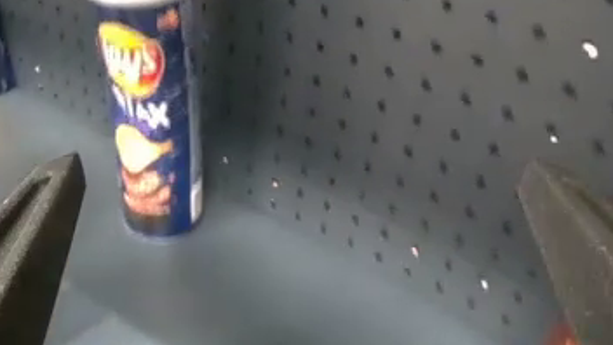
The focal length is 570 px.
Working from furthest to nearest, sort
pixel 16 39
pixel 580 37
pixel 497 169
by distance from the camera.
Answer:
pixel 16 39, pixel 497 169, pixel 580 37

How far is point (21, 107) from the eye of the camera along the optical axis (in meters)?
0.604

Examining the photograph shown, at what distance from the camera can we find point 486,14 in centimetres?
32.7

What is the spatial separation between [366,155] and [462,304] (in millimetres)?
129

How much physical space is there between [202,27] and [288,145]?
0.112 meters

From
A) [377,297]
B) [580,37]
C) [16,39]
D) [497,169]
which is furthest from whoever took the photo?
[16,39]

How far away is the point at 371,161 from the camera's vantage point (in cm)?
41.2

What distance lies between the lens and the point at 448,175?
38.4 centimetres

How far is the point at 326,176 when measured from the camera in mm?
443

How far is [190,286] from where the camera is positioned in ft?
1.422

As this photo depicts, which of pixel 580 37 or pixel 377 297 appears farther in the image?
pixel 377 297

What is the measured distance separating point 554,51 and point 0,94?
564 mm

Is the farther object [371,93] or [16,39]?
[16,39]

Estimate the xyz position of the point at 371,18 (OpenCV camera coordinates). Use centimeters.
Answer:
(4.0, -9.6, 36.3)

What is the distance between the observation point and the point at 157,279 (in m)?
0.437

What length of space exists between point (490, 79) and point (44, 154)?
16.33 inches

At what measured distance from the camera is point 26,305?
0.285ft

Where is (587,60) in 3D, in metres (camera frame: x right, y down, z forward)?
(0.146, -0.058, 0.309)

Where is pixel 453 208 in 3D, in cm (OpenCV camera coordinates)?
(9.9, 2.5, 39.3)

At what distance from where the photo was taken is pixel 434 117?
0.372 meters

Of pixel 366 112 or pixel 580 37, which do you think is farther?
pixel 366 112

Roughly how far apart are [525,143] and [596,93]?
0.158 feet

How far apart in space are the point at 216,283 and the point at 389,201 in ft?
0.480
